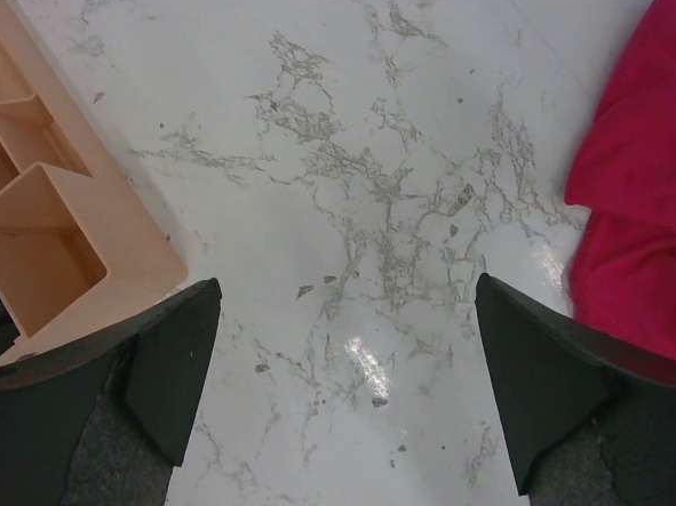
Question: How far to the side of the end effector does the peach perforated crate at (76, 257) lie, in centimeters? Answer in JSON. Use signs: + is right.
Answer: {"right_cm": -20.2}

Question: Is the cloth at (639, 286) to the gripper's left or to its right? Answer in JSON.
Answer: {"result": "right"}

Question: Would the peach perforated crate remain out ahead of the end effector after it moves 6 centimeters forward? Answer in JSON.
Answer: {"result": true}

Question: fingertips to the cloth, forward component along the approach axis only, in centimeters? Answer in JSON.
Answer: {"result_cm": 6.8}

